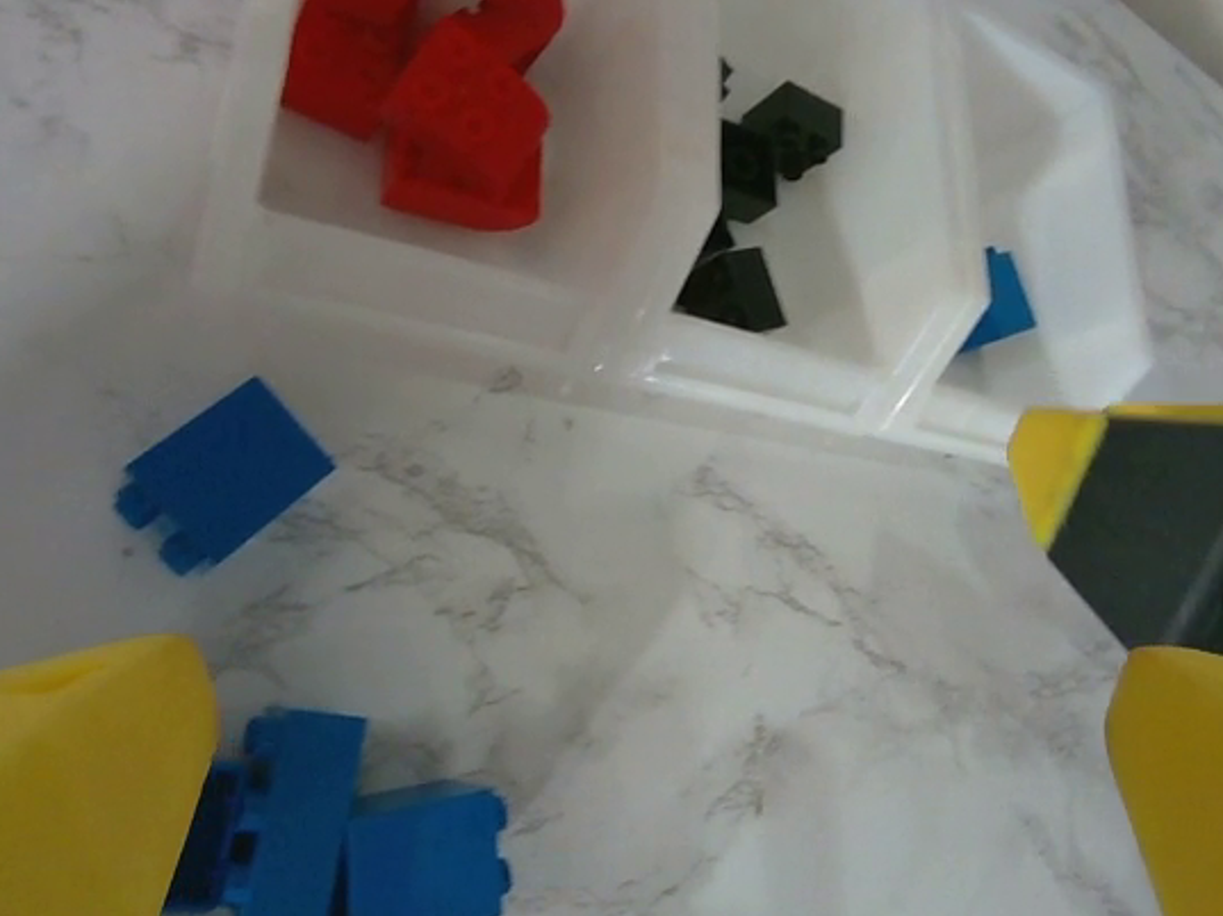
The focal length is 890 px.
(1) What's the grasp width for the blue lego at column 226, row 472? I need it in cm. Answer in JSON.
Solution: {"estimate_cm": 3.9}
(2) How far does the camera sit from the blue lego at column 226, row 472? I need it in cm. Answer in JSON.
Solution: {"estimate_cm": 21.9}
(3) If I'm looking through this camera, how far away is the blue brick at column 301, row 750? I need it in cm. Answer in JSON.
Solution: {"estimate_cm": 21.3}
